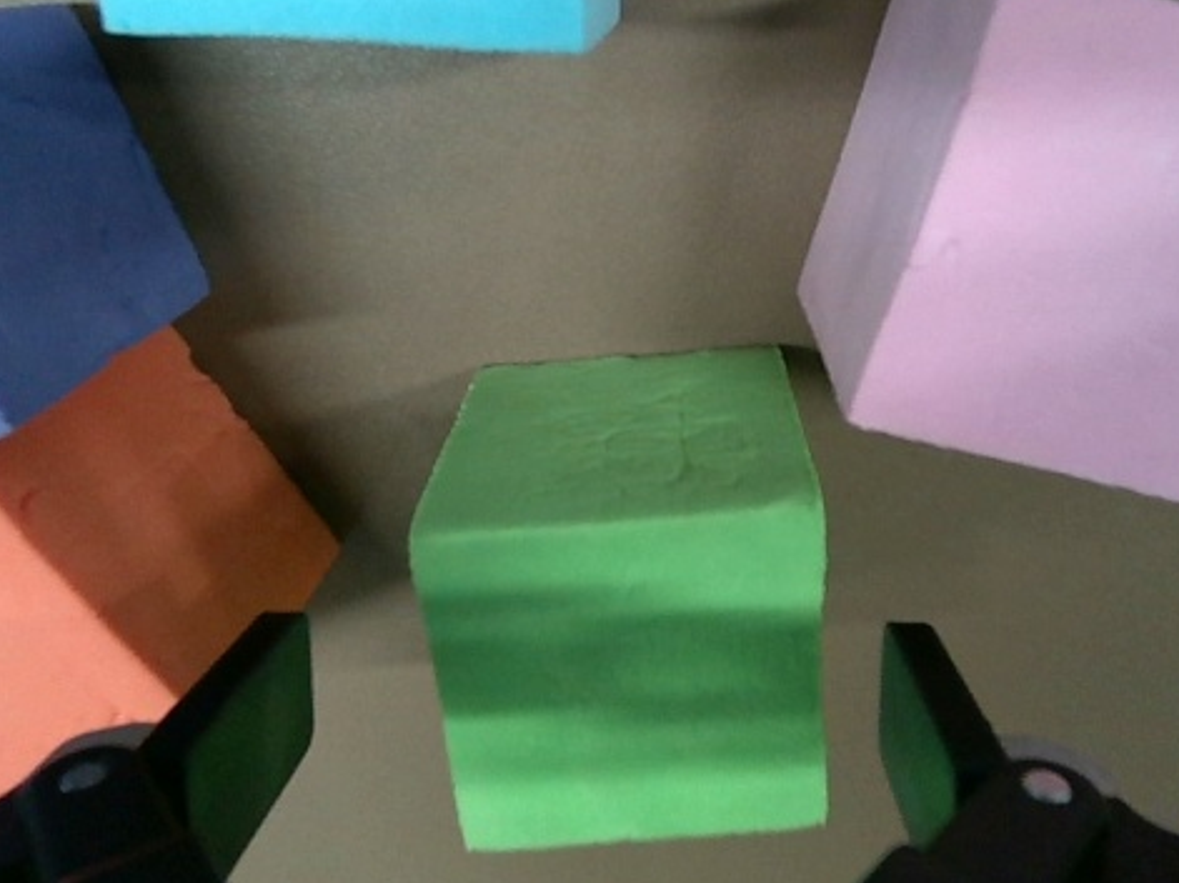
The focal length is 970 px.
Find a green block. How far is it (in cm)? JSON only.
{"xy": [622, 594], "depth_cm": 14.1}
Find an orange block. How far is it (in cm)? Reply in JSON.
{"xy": [51, 569], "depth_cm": 14.4}
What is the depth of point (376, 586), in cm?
21.3
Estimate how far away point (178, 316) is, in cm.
19.3
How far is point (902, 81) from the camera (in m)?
0.148
